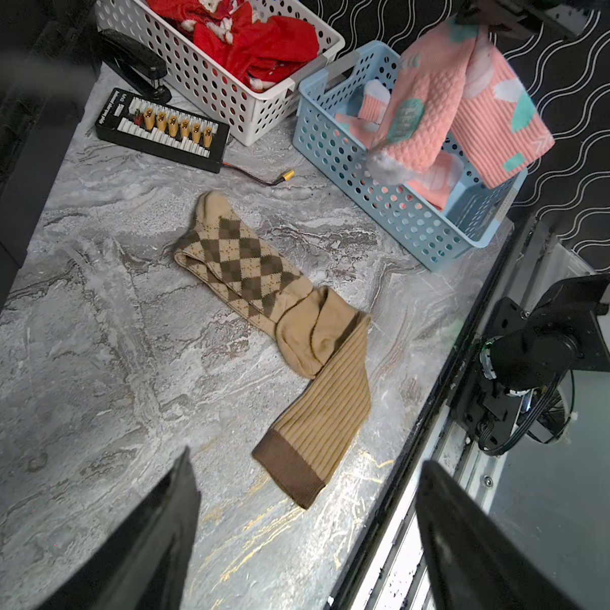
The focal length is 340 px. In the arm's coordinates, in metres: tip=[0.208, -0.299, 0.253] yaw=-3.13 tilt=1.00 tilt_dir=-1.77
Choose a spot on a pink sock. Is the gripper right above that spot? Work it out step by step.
Pink sock: at (426, 96)
Where the gripper would land: (226, 485)
Error right in the image ≈ 0.148 m
Error up in the image ≈ 0.325 m
Image right, in the arm's axes = (cos(yaw), sin(yaw)) = (cos(-3.13), sin(-3.13)) = (-1.000, -0.012)
Image up, in the arm's axes = (-sin(yaw), cos(yaw)) = (0.012, -1.000)
Move = error right × image right + error up × image up = 0.148 × (-1.000, -0.012) + 0.325 × (0.012, -1.000) = (-0.144, -0.327) m
New position = tip + move = (0.208, -0.299) + (-0.144, -0.327) = (0.064, -0.626) m
Distance to move = √((-0.144)² + (-0.327)²) = 0.357 m
Lined up (within 0.02 m)? 0.357 ≥ 0.02, so no
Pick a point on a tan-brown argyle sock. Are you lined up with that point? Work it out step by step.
Tan-brown argyle sock: at (318, 329)
Where the gripper would land: (226, 485)
Error right in the image ≈ 0.081 m
Error up in the image ≈ 0.141 m
Image right, in the arm's axes = (cos(yaw), sin(yaw)) = (cos(-3.13), sin(-3.13)) = (-1.000, -0.012)
Image up, in the arm's axes = (-sin(yaw), cos(yaw)) = (0.012, -1.000)
Move = error right × image right + error up × image up = 0.081 × (-1.000, -0.012) + 0.141 × (0.012, -1.000) = (-0.079, -0.142) m
New position = tip + move = (0.208, -0.299) + (-0.079, -0.142) = (0.129, -0.441) m
Distance to move = √((-0.079)² + (-0.142)²) = 0.162 m
Lined up (within 0.02 m)? 0.162 ≥ 0.02, so no
